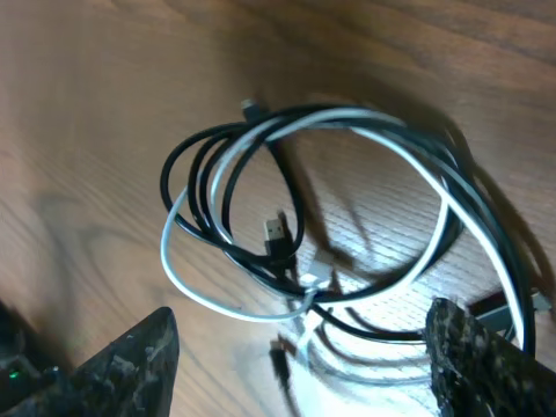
Estimate the camera's range to the surface at (159, 105). A rough figure will do. Answer in a sentence.
The depth at the surface at (159, 105) is 300 millimetres.

What's the distance to the surface at (495, 174) from the camera position? A rough figure will do. Answer in a sentence.
The range from the camera to the surface at (495, 174) is 176 millimetres.

Not the pixel distance, the real one: how far is the surface at (53, 51) from the surface at (206, 247)? A rough figure will do. Answer in a sentence.
The distance separating the surface at (53, 51) and the surface at (206, 247) is roughly 263 millimetres.

the depth at the surface at (206, 247)? A rough figure will do. Answer in a sentence.
The camera sees the surface at (206, 247) at a depth of 288 millimetres.

Measure how far the surface at (409, 242) and the surface at (360, 175) are from each other. A rough figure will do. Answer in a sentence.
The distance of the surface at (409, 242) from the surface at (360, 175) is about 46 millimetres.

Let me know the depth of the surface at (409, 242). A rough figure will do. Answer in a sentence.
The camera sees the surface at (409, 242) at a depth of 202 millimetres.

What depth would a depth sensor at the camera report for the surface at (53, 51)? A rough figure will do. Answer in a sentence.
The surface at (53, 51) appears at a camera distance of 375 millimetres.

